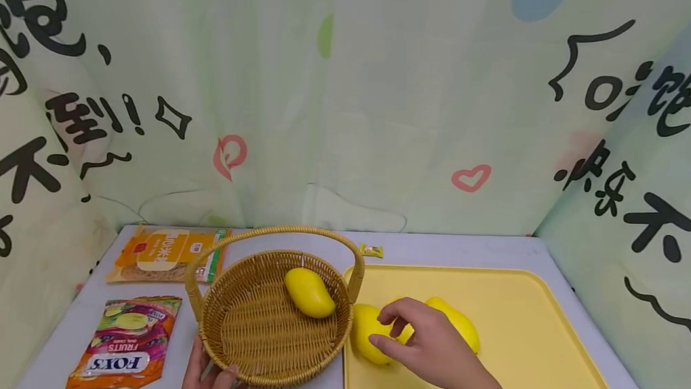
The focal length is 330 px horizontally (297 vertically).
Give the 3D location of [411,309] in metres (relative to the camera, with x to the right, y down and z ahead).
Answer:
(0.085, 0.164, 0.428)

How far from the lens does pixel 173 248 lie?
66.4 centimetres

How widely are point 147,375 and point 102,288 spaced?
0.750 feet

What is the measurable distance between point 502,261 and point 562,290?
127 millimetres

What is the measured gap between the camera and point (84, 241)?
0.606 m

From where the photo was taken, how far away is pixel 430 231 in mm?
819

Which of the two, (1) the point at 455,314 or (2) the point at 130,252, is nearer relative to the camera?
(1) the point at 455,314

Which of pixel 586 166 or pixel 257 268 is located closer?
pixel 257 268

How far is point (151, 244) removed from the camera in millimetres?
676

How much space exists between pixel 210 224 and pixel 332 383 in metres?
0.456

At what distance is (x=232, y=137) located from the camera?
655mm

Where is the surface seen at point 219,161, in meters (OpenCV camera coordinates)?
(-0.238, -0.069, 0.612)

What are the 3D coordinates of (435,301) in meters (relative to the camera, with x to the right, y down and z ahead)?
(0.169, 0.224, 0.627)

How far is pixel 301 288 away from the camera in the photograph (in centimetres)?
60.7

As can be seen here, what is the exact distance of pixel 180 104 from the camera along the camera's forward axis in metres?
0.514

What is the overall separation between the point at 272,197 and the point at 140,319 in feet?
1.148

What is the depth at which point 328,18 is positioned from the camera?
1.612 ft

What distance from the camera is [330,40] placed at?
0.518 m

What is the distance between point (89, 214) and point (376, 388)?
62.0cm

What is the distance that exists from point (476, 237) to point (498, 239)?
0.157 feet
